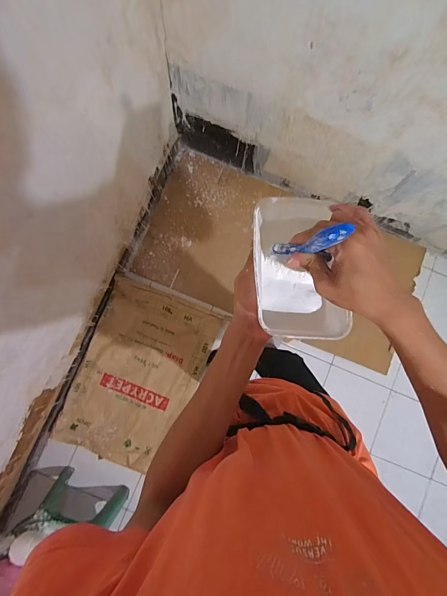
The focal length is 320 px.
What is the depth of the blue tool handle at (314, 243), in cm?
33.2
